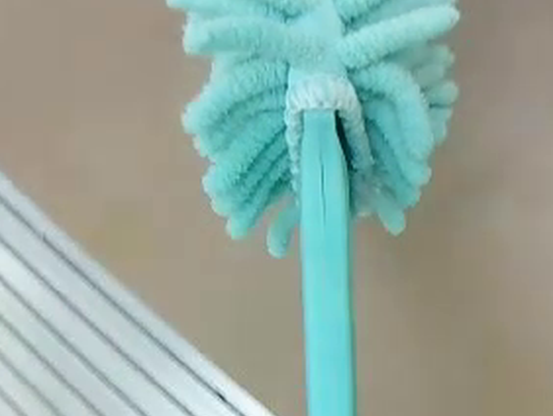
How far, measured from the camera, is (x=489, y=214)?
1.207ft

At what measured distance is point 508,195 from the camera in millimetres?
364

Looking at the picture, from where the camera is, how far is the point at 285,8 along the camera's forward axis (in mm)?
137

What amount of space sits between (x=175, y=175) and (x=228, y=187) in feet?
0.950

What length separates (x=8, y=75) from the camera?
487 millimetres

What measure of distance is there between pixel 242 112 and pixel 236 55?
12 millimetres

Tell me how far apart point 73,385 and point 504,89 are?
0.436 metres

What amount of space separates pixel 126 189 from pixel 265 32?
1.071 ft

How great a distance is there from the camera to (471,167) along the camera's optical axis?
1.220 feet

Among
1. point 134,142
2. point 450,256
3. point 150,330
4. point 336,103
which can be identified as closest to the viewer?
point 336,103

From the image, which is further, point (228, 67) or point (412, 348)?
point (412, 348)

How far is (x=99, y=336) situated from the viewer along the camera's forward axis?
0.588 meters

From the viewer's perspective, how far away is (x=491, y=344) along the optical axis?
36.6 cm

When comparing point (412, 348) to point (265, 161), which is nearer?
point (265, 161)

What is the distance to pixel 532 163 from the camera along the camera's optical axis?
360 millimetres

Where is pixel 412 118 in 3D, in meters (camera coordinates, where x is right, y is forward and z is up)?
(0.026, 0.138, 0.018)

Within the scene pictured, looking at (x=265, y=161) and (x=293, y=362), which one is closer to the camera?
(x=265, y=161)

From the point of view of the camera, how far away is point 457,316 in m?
0.374

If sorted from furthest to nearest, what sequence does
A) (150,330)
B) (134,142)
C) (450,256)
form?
(150,330) → (134,142) → (450,256)

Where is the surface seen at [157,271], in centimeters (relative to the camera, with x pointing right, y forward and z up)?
(-7.4, 43.9, -3.9)

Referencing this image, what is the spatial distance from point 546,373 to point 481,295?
55 mm

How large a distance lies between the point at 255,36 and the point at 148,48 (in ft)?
1.065

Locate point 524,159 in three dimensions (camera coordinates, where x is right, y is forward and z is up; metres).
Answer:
(0.130, 0.362, 0.028)
